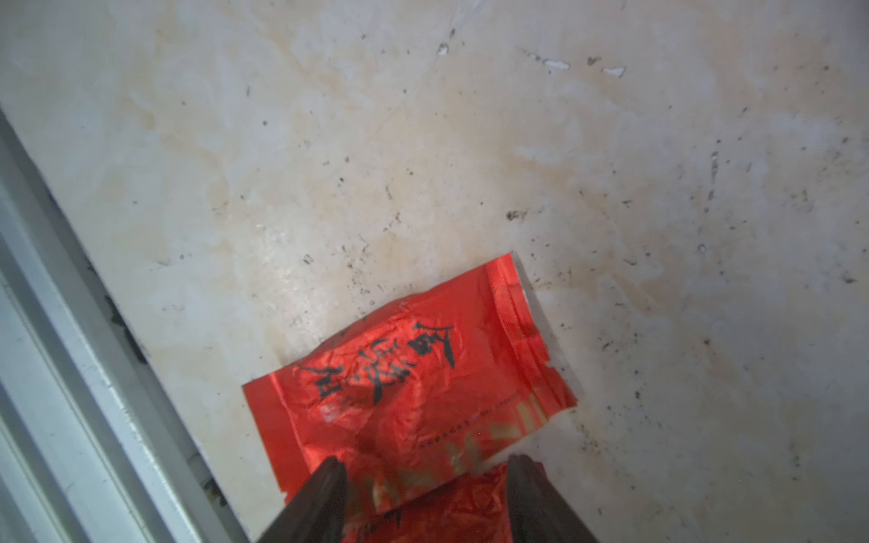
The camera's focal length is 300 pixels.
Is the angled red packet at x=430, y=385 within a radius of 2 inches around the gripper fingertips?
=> Yes
